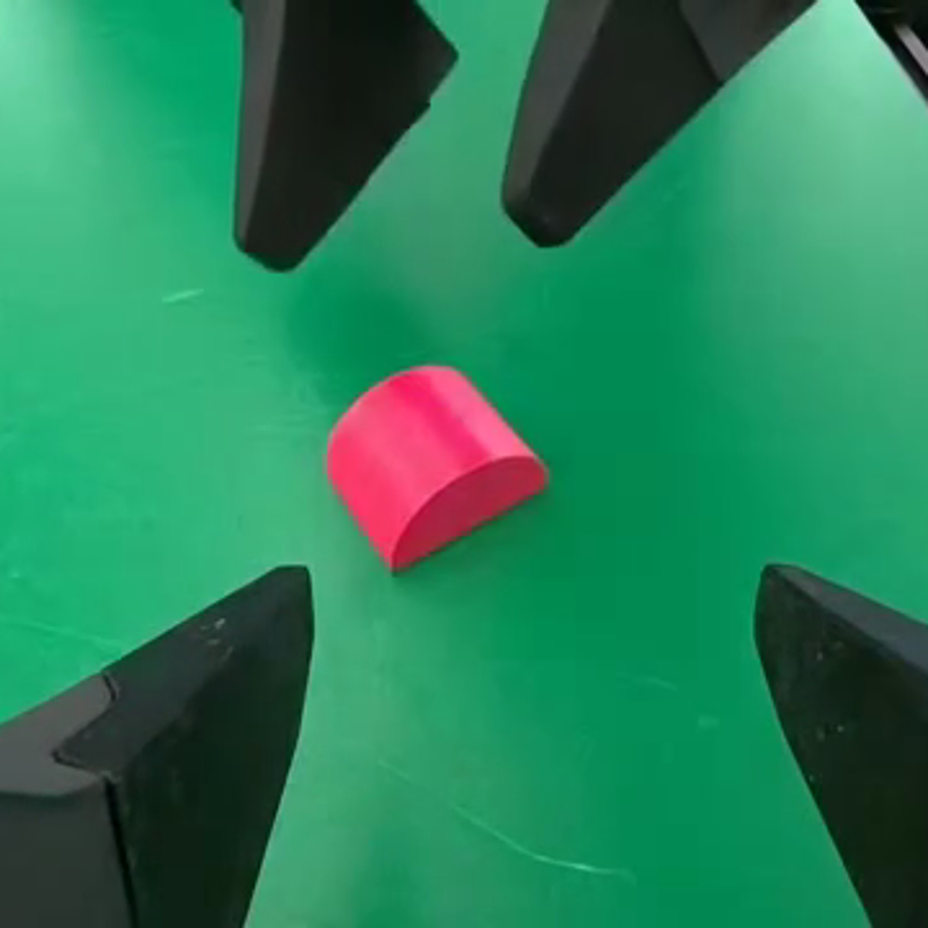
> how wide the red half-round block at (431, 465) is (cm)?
3.5 cm
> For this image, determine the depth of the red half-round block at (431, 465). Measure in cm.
15.7 cm
